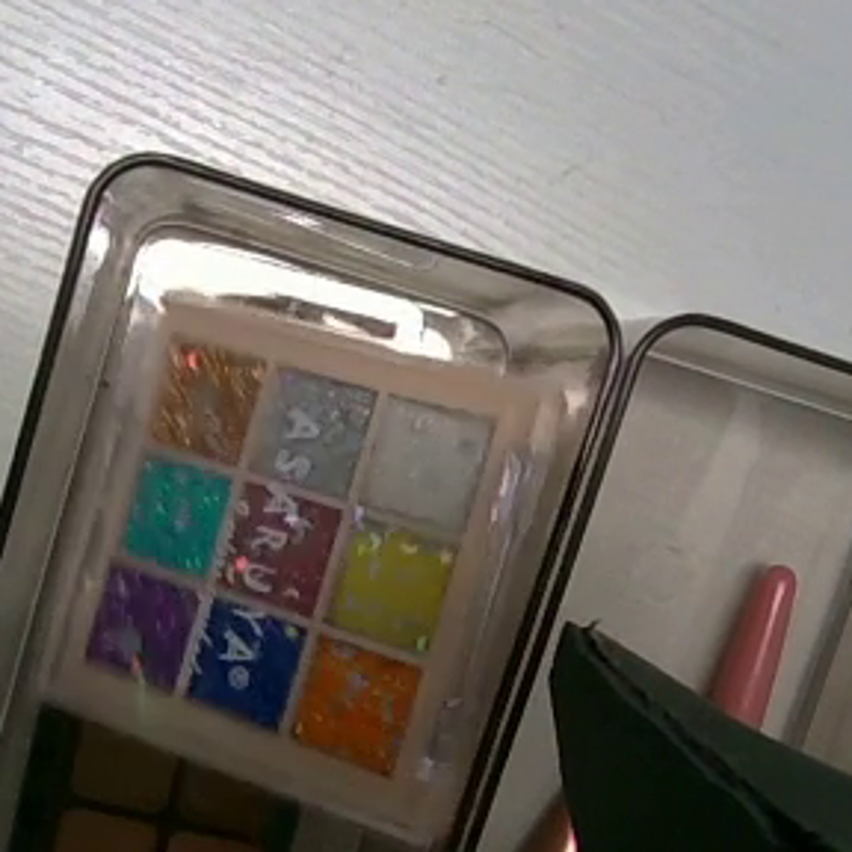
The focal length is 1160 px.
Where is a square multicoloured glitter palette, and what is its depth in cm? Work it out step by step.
Position in the image: (309, 507)
Endpoints: (234, 770), (351, 342)
Size in the image = sqrt((351 - 234)^2 + (770 - 342)^2) = 444 px
Physical size: about 7.5 cm
Depth = focal length * physical size / size in the image = 1160 * 7.5 / 444 = 19.6 cm
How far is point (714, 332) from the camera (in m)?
0.167
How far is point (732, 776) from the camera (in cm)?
9.7
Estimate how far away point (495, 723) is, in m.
0.172
